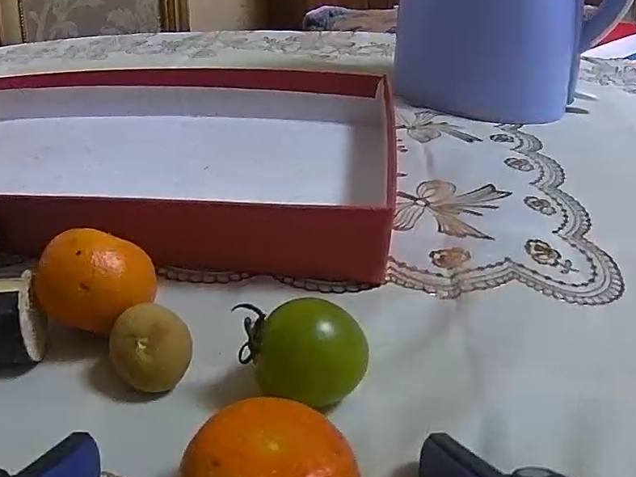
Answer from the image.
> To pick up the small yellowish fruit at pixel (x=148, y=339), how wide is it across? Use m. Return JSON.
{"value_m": 0.026}
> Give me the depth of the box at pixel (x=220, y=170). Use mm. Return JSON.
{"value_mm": 324}
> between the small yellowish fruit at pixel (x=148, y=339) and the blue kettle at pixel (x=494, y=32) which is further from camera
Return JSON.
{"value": "blue kettle"}
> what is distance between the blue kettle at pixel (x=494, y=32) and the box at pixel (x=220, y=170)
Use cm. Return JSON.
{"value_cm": 23.2}
